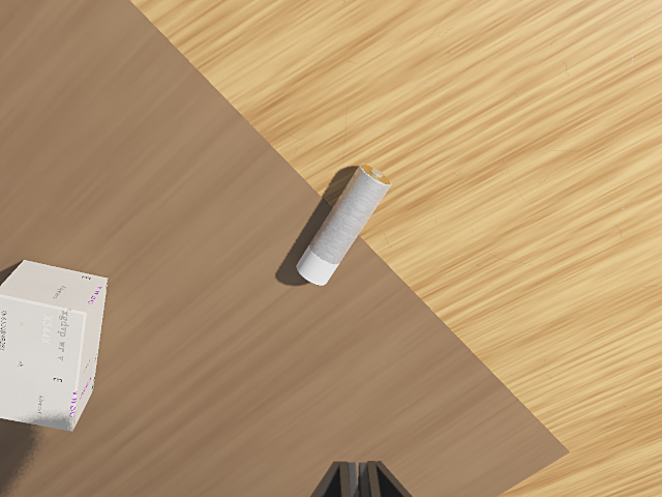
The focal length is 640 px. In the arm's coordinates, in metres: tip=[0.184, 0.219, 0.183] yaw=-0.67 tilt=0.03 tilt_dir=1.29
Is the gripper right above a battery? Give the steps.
Battery: pixel (343, 224)
Where the gripper would land: (341, 254)
Error right in the picture ≈ 0.000 m
Error up in the picture ≈ 0.014 m
Picture right, in the arm's axes = (cos(yaw), sin(yaw)) = (cos(-0.67), sin(-0.67)) = (0.784, -0.621)
Picture up, in the arm's axes = (-sin(yaw), cos(yaw)) = (0.621, 0.784)
Move = error right × picture right + error up × picture up = 0.000 × (0.784, -0.621) + 0.014 × (0.621, 0.784) = (0.009, 0.011) m
Goal = tip + move = (0.184, 0.219) + (0.009, 0.011) = (0.193, 0.230) m
Distance to move = √(0.009² + 0.011²) = 0.014 m
Lined up (within 0.02 m)? 0.014 < 0.02, so yes
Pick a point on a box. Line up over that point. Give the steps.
Box: pixel (49, 343)
Where the gripper would land: (341, 254)
Error right in the picture ≈ -0.114 m
Error up in the picture ≈ -0.030 m
Picture right, in the arm's axes = (cos(yaw), sin(yaw)) = (cos(-0.67), sin(-0.67)) = (0.784, -0.621)
Picture up, in the arm's axes = (-sin(yaw), cos(yaw)) = (0.621, 0.784)
Move = error right × picture right + error up × picture up = -0.114 × (0.784, -0.621) + (-0.030) × (0.621, 0.784) = (-0.108, 0.047) m
Goal = tip + move = (0.184, 0.219) + (-0.108, 0.047) = (0.076, 0.266) m
Distance to move = √((-0.108)² + 0.047²) = 0.118 m
Already lined up (within 0.02 m)? 0.118 ≥ 0.02, so no
